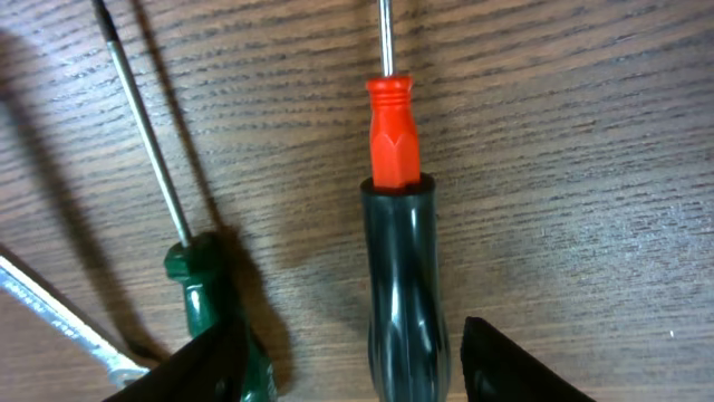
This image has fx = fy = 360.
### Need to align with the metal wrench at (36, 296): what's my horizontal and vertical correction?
Left by 9.2 cm, then up by 0.2 cm

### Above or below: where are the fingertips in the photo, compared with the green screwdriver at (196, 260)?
Below

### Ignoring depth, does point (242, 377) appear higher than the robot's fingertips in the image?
No

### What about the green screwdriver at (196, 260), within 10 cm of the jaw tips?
Yes

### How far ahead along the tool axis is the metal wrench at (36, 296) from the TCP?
Approx. 1.0 cm

